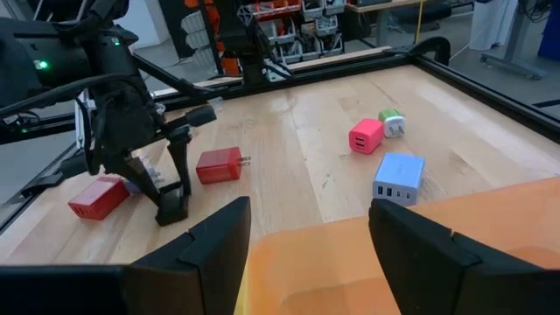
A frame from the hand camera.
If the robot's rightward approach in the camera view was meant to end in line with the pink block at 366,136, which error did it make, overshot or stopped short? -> stopped short
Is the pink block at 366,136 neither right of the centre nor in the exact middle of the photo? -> no
